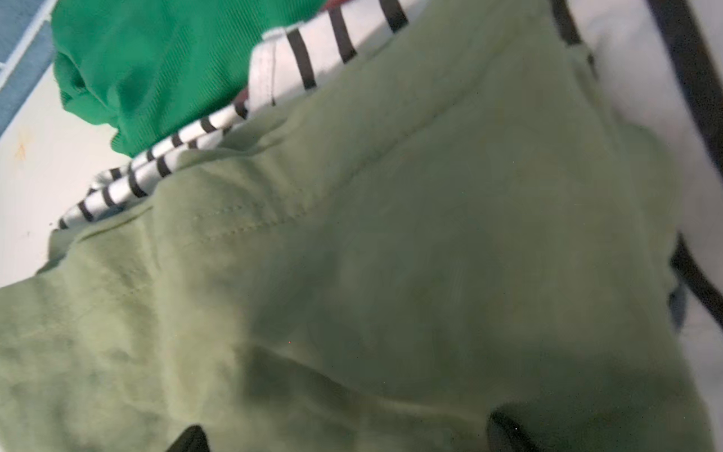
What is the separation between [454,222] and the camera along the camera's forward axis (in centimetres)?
8.2

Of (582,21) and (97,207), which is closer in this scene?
(582,21)

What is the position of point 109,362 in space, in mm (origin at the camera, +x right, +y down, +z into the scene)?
(-94, 47, 138)

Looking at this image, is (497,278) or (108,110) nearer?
(497,278)

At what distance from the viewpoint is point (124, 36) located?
22.2 cm

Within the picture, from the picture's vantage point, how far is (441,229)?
0.084 metres

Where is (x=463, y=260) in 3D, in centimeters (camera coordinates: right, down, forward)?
(2.2, 0.7, 8.2)

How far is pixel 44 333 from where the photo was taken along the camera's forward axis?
148 millimetres

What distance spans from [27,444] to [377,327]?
0.149 meters

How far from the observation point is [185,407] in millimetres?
123

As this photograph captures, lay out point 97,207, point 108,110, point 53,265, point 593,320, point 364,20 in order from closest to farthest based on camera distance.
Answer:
point 593,320 → point 364,20 → point 53,265 → point 97,207 → point 108,110

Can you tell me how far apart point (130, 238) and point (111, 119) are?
5.65 inches

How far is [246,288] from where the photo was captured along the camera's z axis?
10.3 centimetres

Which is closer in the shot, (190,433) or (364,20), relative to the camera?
(190,433)

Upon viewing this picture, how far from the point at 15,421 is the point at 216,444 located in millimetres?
97

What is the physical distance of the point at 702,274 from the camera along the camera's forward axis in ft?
0.279

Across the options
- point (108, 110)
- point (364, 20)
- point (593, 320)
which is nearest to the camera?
point (593, 320)

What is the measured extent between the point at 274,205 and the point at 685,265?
9.9 cm

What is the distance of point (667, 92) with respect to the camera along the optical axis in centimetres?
7.9

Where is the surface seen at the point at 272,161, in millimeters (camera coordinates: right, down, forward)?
(-27, -18, 112)

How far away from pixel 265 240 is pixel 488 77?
68mm

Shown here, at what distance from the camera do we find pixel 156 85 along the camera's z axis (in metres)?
0.197

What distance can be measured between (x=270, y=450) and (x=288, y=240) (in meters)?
0.055
